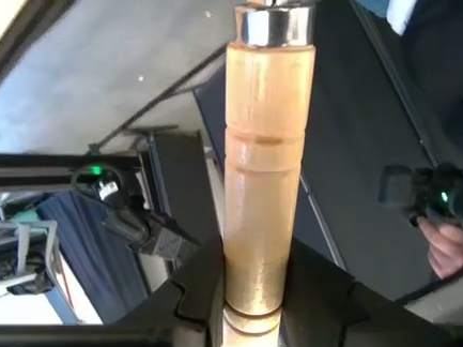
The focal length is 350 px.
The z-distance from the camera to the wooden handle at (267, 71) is 6.6 cm.
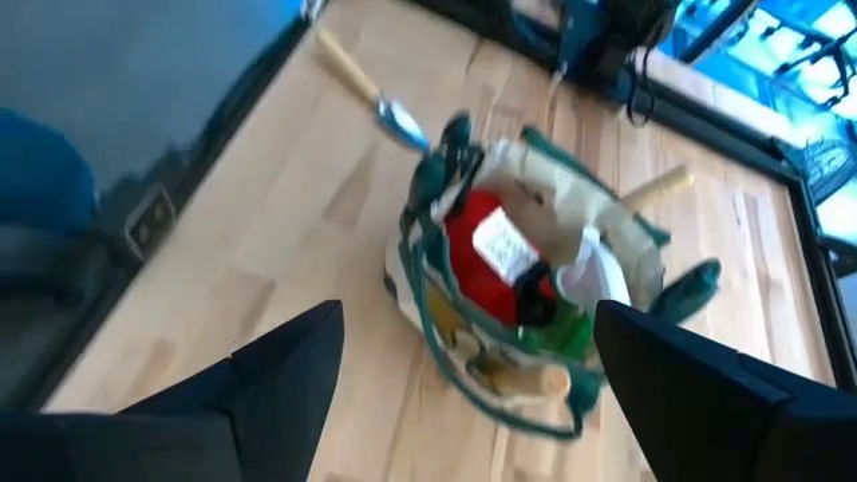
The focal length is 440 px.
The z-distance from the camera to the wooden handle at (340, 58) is 46.9 cm.
